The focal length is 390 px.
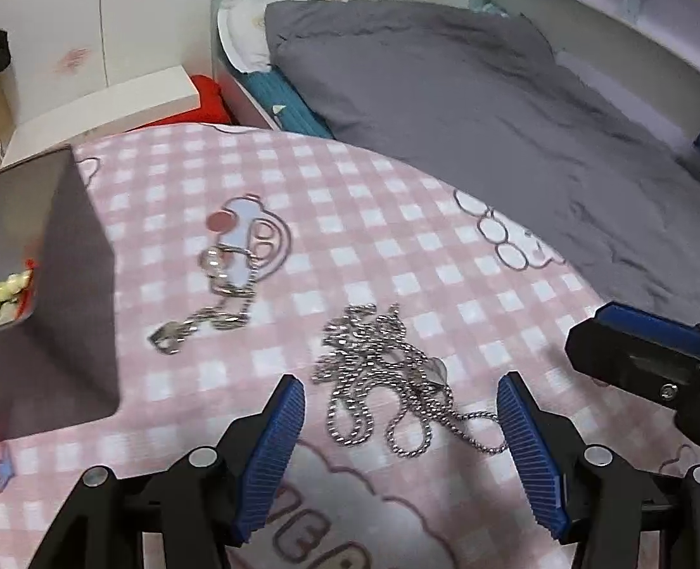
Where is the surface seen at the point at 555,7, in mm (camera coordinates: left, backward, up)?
(-787, -1129, 1138)

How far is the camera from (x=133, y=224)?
19.4 centimetres

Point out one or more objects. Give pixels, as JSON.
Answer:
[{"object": "grey box", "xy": [19, 296]}]

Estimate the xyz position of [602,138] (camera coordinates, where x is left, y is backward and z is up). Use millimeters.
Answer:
(-602, -761, 361)

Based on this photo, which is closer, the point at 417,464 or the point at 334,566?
the point at 334,566

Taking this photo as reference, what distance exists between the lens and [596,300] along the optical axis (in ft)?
0.634

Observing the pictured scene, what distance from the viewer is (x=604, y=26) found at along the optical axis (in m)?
0.989

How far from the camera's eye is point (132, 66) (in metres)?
0.996

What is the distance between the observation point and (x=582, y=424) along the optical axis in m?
0.145

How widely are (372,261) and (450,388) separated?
7.4 centimetres

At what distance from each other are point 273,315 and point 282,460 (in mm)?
81

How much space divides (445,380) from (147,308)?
0.137 m

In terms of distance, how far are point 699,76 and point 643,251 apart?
0.890 metres

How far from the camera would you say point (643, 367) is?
0.296 feet

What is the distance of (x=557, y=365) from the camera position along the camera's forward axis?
6.47 inches

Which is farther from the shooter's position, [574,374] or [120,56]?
[120,56]

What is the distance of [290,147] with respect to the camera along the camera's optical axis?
0.826ft

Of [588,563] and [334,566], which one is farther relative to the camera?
[334,566]
